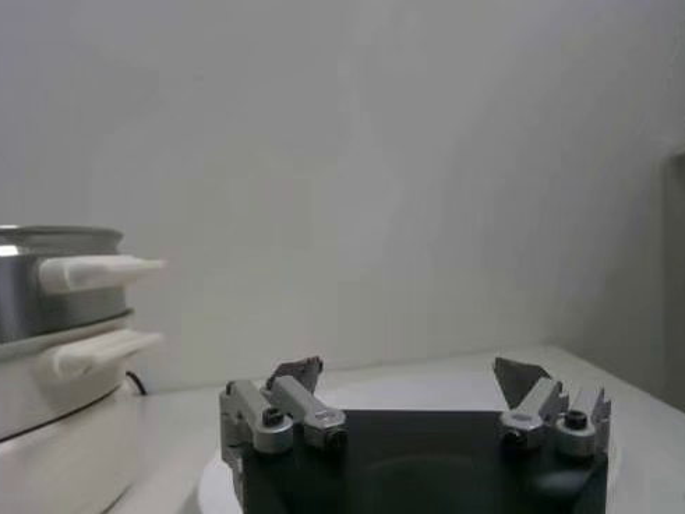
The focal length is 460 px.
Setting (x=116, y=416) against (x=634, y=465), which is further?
(x=116, y=416)

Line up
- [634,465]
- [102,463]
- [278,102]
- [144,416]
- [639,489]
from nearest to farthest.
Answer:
[639,489] < [634,465] < [102,463] < [144,416] < [278,102]

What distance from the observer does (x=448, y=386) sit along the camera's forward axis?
0.57 metres

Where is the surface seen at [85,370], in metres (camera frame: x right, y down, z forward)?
(-0.189, 0.084, 0.355)

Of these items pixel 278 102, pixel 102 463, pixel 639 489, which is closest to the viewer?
pixel 639 489

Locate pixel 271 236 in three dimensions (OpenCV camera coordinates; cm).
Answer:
(-10.7, -3.1, 71.3)

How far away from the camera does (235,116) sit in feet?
2.33

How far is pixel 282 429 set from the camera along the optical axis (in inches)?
5.69

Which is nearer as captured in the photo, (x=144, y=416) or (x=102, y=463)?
(x=102, y=463)

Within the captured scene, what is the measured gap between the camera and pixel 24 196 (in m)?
0.72

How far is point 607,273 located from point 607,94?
0.29 metres

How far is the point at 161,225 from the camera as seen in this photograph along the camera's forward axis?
2.349ft

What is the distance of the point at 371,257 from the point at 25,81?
0.57 m

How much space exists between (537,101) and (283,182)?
0.43 m

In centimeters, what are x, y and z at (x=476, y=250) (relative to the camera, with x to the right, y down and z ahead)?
(21.5, -1.0, 71.7)

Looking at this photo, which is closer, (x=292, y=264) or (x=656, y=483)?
(x=656, y=483)

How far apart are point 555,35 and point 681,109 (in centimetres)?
25.1

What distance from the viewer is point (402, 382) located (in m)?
0.62

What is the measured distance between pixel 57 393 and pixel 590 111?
78.7cm

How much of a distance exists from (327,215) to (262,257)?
117 millimetres

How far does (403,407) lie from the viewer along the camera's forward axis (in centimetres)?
51.7

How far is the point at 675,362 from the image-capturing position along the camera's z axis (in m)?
0.73

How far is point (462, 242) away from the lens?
28.19 inches
